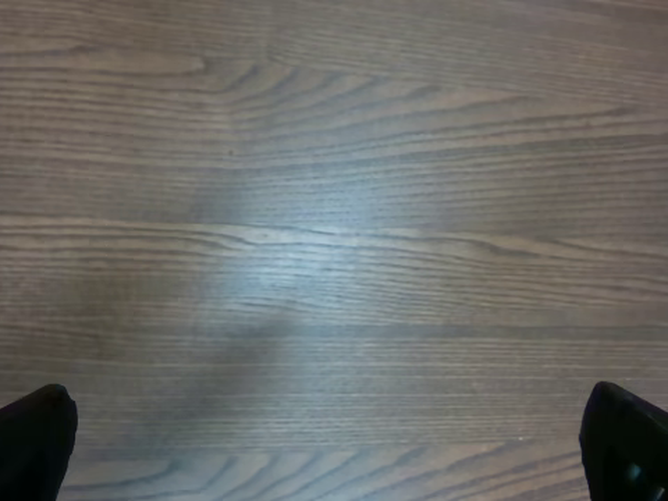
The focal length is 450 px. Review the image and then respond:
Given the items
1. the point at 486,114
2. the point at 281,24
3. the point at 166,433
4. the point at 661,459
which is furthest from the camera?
the point at 486,114

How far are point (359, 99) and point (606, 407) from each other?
303 millimetres

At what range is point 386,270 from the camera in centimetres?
34.7

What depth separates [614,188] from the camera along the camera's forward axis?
400 mm

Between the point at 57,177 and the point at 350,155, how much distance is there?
20.7cm

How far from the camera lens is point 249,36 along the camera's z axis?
1.097 feet

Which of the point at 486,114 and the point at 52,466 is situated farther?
the point at 486,114

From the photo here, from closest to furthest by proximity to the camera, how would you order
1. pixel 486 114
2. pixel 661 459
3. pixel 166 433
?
1. pixel 661 459
2. pixel 166 433
3. pixel 486 114

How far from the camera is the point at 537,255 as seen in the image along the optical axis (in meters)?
0.38

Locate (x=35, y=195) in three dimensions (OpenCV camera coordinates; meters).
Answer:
(-0.201, -0.037, 0.293)

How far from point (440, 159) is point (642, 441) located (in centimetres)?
30.7

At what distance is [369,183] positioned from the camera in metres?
0.35

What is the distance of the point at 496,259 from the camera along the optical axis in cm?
36.9

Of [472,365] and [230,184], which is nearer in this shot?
[230,184]

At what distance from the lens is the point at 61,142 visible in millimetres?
299

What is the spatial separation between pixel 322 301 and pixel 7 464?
268 mm

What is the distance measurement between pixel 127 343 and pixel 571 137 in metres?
0.39

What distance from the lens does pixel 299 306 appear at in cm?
33.0

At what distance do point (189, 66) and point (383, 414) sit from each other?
0.29 m

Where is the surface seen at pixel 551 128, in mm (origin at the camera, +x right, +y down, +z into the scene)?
(184, -103, 390)

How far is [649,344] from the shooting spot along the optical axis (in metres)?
0.40

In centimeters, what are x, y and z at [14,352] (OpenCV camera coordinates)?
(-21.0, 6.7, 28.4)

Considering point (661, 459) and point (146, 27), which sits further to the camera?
point (146, 27)
